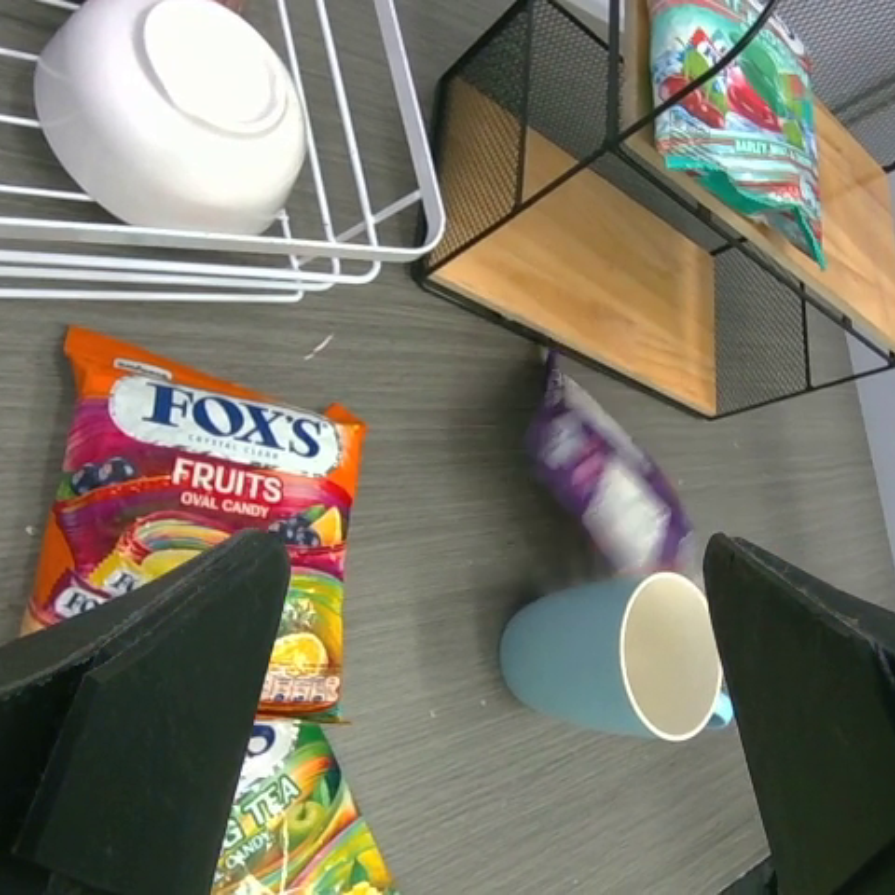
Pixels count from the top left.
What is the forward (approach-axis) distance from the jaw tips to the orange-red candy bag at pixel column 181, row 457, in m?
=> 0.105
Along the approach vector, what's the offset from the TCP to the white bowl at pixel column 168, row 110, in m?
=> 0.198
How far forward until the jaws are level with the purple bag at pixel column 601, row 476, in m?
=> 0.175
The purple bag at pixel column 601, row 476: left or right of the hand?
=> right
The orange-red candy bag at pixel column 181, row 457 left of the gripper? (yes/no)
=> yes
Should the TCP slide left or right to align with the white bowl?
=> left
